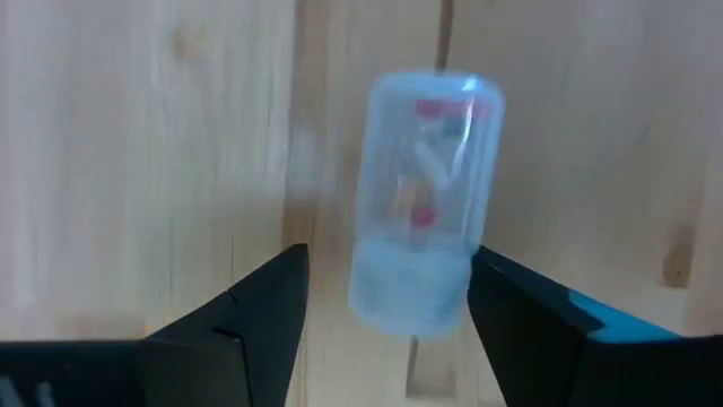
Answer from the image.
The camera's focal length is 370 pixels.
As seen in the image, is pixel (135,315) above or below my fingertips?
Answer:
Below
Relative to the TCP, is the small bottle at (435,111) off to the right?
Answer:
Yes
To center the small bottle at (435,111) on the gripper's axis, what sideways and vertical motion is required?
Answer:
Right 1.1 cm and up 4.3 cm
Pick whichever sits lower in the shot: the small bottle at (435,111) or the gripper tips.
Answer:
The gripper tips
